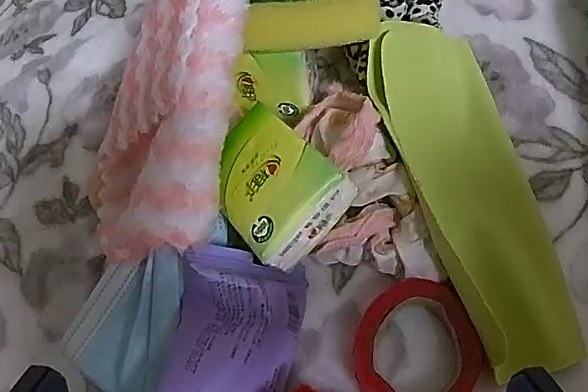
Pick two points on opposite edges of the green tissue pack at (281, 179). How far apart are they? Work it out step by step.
Real size ≈ 4.7 cm
Endpoints: (235, 231), (311, 146)
Size in the image = √((311 - 235)² + (231 - 146)²) = 114 px
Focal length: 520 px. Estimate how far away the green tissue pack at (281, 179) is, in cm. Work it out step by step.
Depth = focal length · real size / size in the image = 520 · 4.7 / 114 = 21.4 cm
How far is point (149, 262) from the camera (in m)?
0.21
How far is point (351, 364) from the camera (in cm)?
21.1
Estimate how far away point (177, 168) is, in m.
0.18
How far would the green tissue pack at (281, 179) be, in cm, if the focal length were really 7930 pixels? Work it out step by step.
Depth = focal length · real size / size in the image = 7930 · 4.7 / 114 = 326.9 cm
